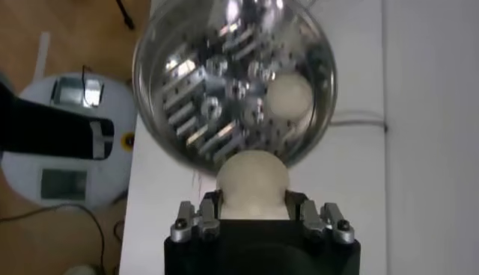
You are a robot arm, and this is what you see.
* **the bun at [290, 97] est. width:** 7.5cm
* **the bun at [290, 97] camera range:** 39.2cm
* **lens-to-steamer at [161, 45] distance:** 40.6cm
